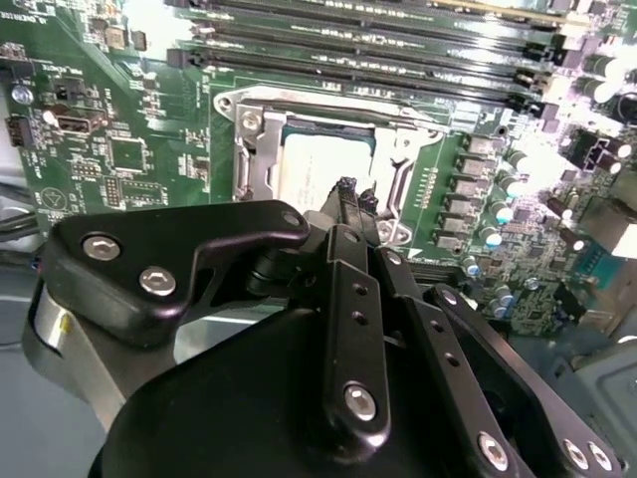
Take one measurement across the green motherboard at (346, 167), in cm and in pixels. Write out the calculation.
Actual size ≈ 29.2 cm
Endpoints: (24, 167), (630, 167)
Size in pixels = 630 - 24 = 606 px
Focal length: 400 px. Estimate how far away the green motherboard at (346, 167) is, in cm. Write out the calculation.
Distance = focal length · actual size / size in pixels = 400 · 29.2 / 606 = 19.3 cm
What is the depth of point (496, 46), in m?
0.16
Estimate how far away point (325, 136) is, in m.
0.17
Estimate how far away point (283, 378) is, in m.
0.07
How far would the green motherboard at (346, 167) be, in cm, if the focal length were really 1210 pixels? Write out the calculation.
Distance = focal length · actual size / size in pixels = 1210 · 29.2 / 606 = 58.3 cm
